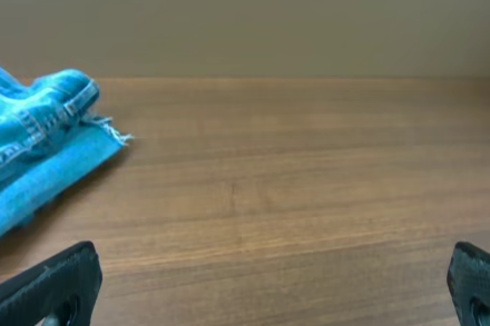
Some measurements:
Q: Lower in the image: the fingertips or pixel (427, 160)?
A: The fingertips.
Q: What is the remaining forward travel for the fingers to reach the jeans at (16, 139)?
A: 8.3 inches.
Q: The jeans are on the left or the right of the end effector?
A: Left.
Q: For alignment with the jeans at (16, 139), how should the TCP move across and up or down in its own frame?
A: Left: 9.1 inches, down: 2.8 inches.
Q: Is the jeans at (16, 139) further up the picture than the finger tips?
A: Yes.
